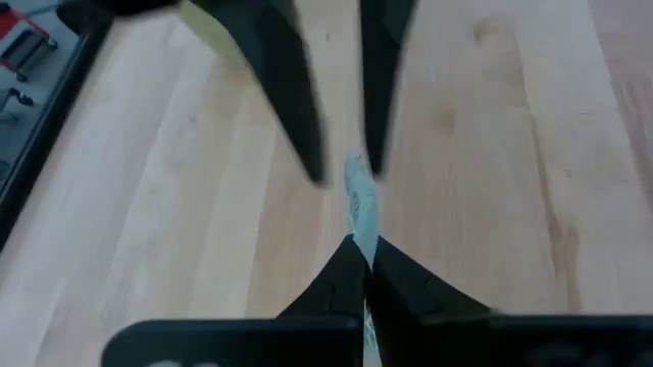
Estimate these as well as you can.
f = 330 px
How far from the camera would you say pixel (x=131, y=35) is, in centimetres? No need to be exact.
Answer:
Roughly 43 centimetres.
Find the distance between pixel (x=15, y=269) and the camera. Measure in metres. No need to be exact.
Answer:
0.32 metres from the camera.
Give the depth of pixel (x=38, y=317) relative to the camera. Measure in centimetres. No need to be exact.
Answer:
29 centimetres from the camera.
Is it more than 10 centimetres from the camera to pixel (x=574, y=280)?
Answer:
Yes.
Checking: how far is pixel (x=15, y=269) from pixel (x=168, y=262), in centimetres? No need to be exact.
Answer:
Straight line: 19 centimetres.
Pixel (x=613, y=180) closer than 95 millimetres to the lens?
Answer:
No.
